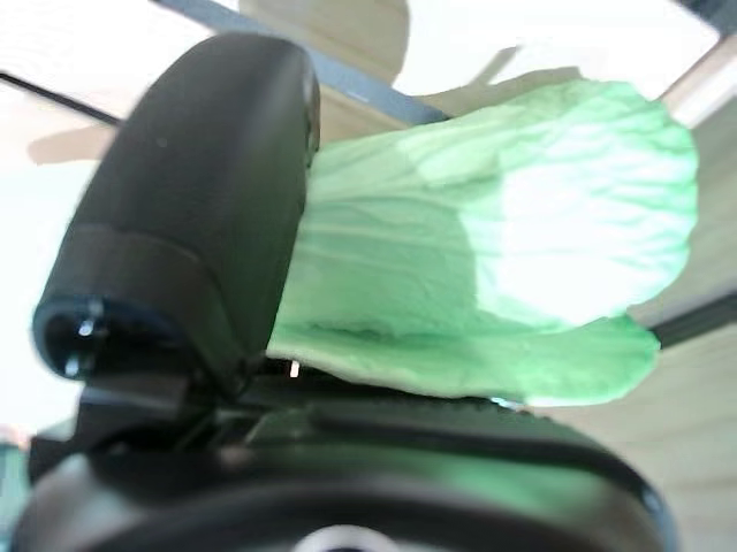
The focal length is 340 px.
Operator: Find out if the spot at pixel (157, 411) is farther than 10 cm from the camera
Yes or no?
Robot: no
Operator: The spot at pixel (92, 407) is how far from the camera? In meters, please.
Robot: 0.048 m
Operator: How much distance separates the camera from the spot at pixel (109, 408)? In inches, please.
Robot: 1.9 in
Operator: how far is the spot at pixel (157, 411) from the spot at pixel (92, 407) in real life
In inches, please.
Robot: 0.3 in
